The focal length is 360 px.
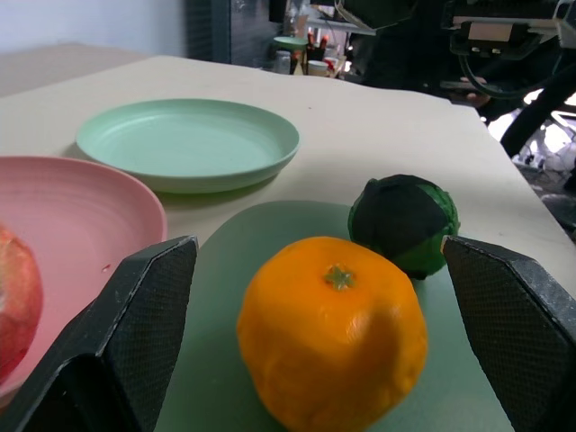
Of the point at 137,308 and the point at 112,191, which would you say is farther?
the point at 112,191

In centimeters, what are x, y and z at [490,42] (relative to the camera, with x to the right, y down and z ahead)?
(9.8, -8.5, 17.1)

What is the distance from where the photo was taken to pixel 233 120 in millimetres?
393

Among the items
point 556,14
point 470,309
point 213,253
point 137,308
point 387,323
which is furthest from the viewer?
point 213,253

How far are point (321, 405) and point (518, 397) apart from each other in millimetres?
52

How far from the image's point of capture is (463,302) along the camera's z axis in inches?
3.64

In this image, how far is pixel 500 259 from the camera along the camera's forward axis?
0.076 metres

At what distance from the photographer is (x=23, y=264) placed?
0.443 ft

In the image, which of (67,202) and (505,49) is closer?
(505,49)

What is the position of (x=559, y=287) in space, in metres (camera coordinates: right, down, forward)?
(0.052, 0.014, 0.067)

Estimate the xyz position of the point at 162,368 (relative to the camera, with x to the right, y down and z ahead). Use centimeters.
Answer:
(-2.7, 3.2, 7.5)

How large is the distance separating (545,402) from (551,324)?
0.014 m

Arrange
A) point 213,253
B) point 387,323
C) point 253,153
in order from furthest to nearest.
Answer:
point 253,153 → point 213,253 → point 387,323

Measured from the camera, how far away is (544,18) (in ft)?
0.509

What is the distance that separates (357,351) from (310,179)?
0.220 meters

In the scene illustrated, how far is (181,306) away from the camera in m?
0.089

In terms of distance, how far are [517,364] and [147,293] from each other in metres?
0.075

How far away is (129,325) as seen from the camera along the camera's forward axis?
0.204 ft

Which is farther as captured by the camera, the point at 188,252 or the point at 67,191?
the point at 67,191

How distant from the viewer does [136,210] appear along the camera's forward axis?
21.7 centimetres

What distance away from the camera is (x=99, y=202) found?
23.0 cm

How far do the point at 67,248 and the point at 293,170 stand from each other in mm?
189

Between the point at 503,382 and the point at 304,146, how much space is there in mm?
320
